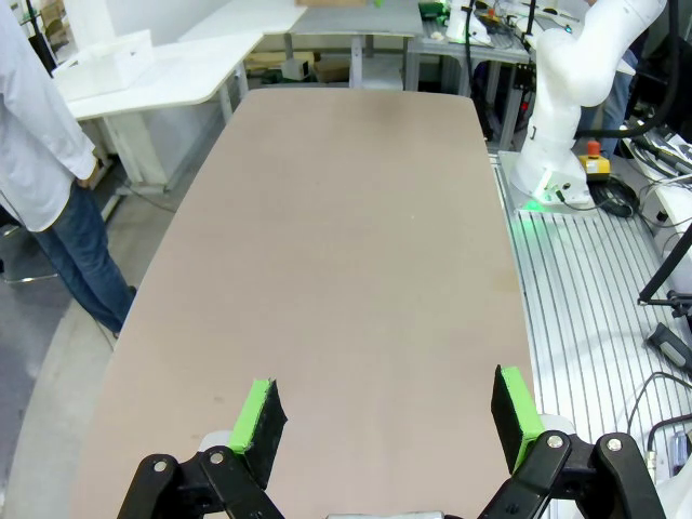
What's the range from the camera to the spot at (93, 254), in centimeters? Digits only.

109.1

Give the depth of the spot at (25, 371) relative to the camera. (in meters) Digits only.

1.403

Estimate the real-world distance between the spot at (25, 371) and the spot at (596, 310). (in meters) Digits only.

2.249

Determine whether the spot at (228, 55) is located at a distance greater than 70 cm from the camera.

Yes

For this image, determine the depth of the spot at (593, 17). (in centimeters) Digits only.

53.3

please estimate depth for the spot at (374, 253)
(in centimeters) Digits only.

61.9

